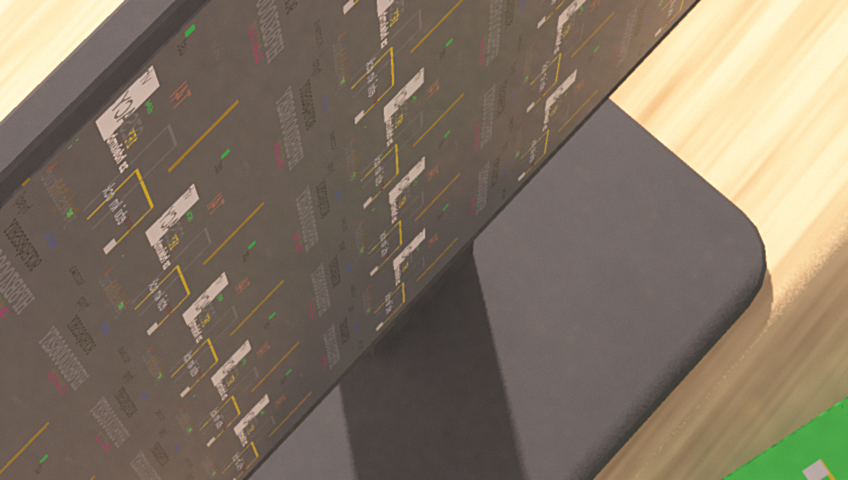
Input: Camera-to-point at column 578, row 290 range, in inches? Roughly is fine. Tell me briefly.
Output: The depth is 33 inches.
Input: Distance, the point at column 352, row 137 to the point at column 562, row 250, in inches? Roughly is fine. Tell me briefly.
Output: Around 12 inches, point to point.
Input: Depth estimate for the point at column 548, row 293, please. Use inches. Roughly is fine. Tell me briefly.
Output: I'd say 33 inches.
